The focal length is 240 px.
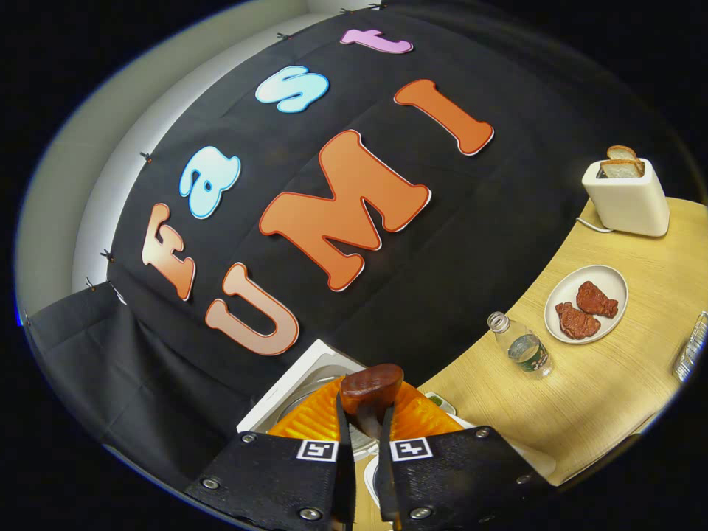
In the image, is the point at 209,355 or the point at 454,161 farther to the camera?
the point at 209,355

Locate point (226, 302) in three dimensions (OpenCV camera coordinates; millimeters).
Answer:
(-403, 130, 657)

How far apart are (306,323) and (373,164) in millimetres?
520

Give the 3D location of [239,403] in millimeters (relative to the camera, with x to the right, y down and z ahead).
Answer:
(-489, 647, 744)

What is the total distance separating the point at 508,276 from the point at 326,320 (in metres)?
0.549

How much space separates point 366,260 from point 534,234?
508 mm

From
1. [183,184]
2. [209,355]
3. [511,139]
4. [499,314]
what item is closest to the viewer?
[499,314]

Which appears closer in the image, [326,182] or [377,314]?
[326,182]

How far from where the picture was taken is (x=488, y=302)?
1.984ft

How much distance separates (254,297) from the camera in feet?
2.117

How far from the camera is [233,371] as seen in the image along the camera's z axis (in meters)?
0.732

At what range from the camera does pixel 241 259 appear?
61.8 cm

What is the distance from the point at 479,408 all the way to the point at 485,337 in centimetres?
24.3

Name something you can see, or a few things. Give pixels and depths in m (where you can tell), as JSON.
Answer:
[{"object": "toaster", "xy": [628, 195]}, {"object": "bottle", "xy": [521, 346], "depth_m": 0.288}]

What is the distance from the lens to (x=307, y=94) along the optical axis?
19.19 inches

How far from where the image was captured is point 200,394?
26.30 inches

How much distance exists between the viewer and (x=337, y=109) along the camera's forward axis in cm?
49.8

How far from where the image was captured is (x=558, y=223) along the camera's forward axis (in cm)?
52.3
